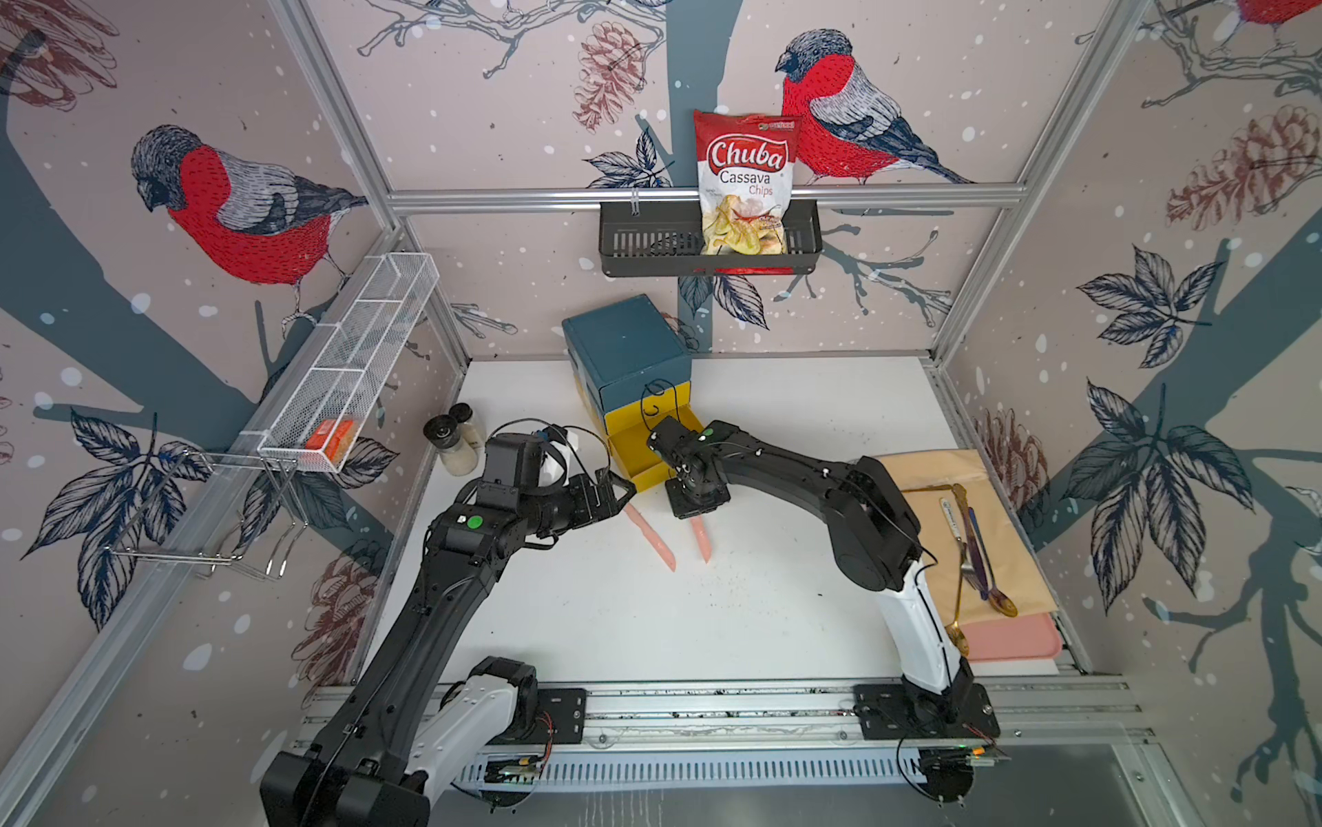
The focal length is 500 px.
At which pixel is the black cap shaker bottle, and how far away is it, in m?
(443, 431), 0.949 m
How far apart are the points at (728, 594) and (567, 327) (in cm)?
57.9
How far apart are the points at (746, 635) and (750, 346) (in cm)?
68.1
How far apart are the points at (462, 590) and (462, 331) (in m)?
0.874
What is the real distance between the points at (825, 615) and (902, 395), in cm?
55.4
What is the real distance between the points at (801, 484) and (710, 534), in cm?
39.6
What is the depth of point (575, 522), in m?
0.662
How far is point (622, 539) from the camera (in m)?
0.929
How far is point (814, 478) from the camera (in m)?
0.585
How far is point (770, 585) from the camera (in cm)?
87.6
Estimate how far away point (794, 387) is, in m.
1.170
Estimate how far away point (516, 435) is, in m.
0.621
